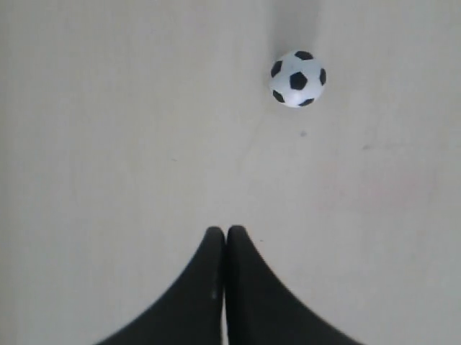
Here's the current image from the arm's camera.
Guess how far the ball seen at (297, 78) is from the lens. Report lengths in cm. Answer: Approximately 20.5 cm
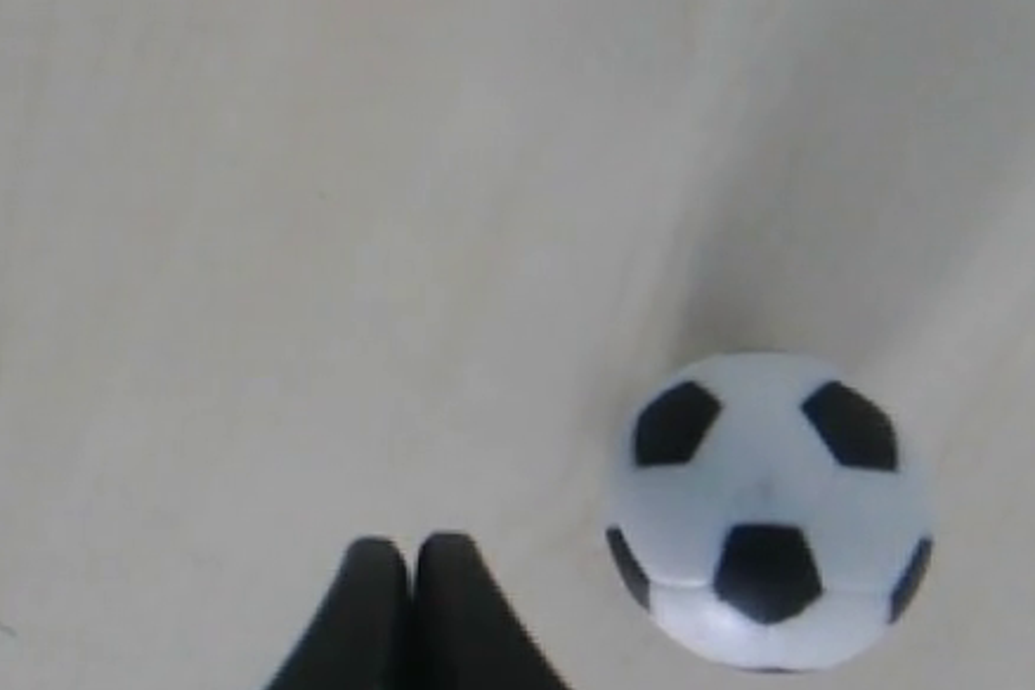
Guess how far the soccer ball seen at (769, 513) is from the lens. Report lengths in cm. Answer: Approximately 11.2 cm
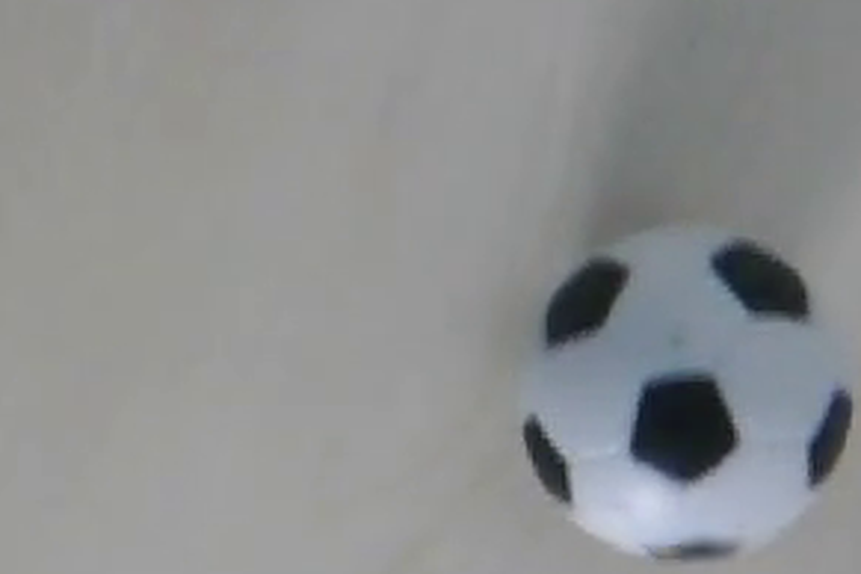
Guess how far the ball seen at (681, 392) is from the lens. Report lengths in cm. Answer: Approximately 14.0 cm
